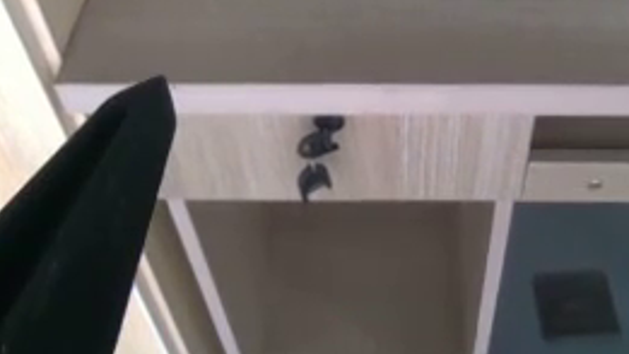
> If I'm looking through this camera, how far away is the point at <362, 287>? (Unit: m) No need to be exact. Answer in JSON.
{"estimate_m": 1.07}
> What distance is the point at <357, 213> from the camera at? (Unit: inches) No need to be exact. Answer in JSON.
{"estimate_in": 45}
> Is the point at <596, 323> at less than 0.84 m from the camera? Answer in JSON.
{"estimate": false}
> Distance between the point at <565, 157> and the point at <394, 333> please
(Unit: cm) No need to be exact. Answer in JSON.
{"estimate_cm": 51}
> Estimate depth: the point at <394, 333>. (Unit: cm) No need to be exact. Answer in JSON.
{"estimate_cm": 103}
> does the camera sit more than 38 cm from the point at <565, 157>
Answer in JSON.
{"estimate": true}
